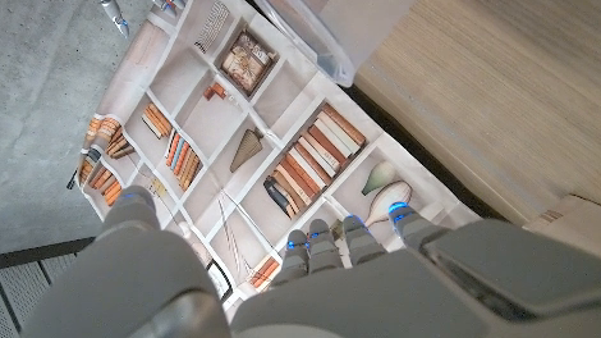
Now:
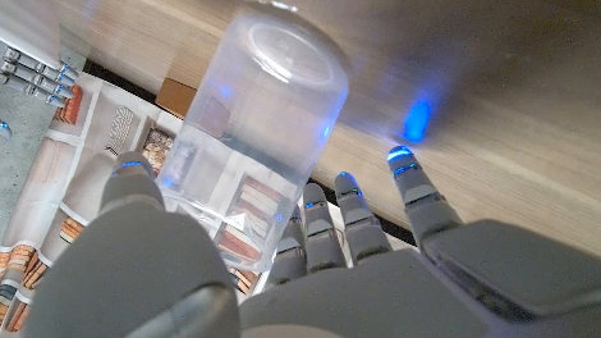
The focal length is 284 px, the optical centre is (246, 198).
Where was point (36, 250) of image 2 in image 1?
[121, 126]
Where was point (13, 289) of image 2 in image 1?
[98, 154]
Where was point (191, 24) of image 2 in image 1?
out of view
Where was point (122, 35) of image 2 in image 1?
out of view
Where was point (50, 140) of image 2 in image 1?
[149, 23]
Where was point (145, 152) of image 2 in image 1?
[230, 55]
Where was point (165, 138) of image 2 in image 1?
[253, 44]
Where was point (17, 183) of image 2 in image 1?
[115, 62]
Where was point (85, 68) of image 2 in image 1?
out of view
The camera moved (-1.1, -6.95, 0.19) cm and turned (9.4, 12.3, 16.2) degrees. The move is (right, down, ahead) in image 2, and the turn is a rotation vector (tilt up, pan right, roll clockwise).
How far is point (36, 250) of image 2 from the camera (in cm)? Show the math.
In image 1: (121, 126)
Lens distortion: small, but non-square pixels can throw off triangulation
Estimated depth ≈ 90.6 cm
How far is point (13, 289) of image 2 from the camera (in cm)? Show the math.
In image 1: (98, 154)
Lens distortion: small, but non-square pixels can throw off triangulation
Estimated depth ≈ 90.7 cm
